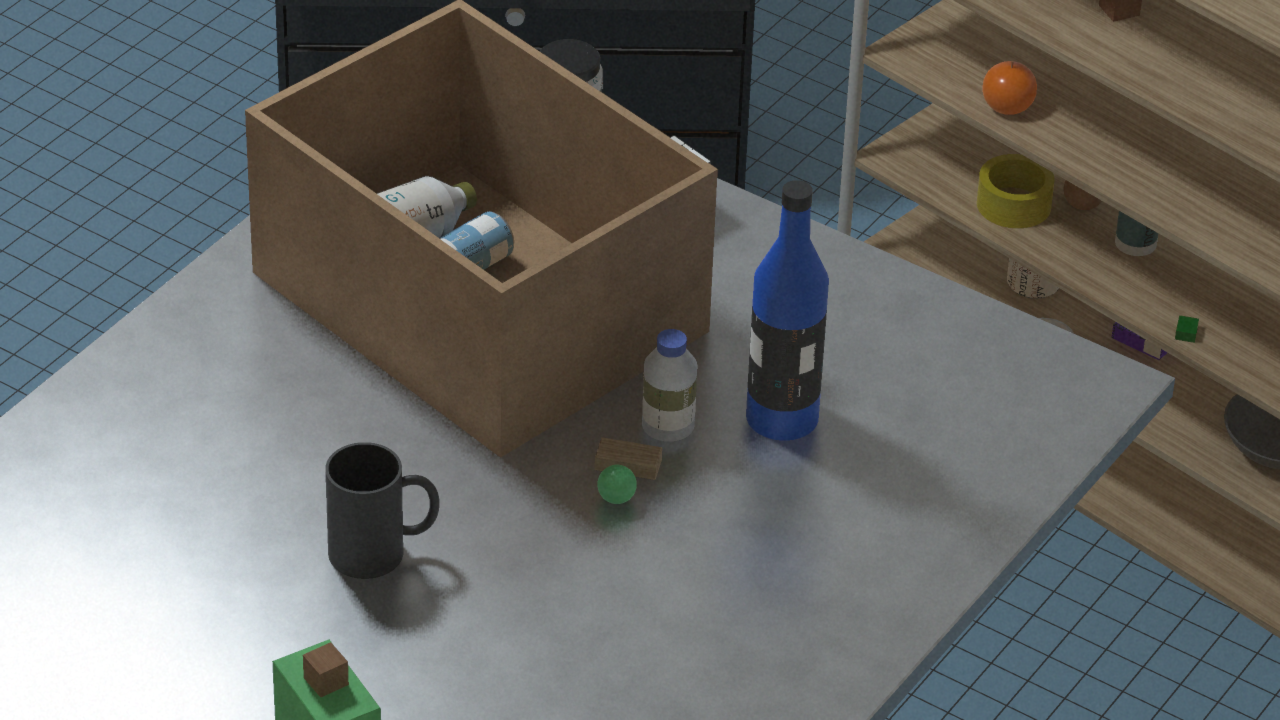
So how far is the bottle located at x=788, y=326 from the cube located at x=325, y=669?
=> 0.64 meters
Now find how far the mug located at x=369, y=509 is from the ball located at x=617, y=484.
=> Around 0.27 meters, point to point.
Depth of the point at x=591, y=366 from the viewer?
=> The point at x=591, y=366 sits about 4.15 meters away.
Give me the depth of the bottle located at x=788, y=326.
=> The bottle located at x=788, y=326 sits about 4.04 meters away.
For this image, determine the depth of the cube located at x=325, y=669.
=> 3.71 meters, roughly.
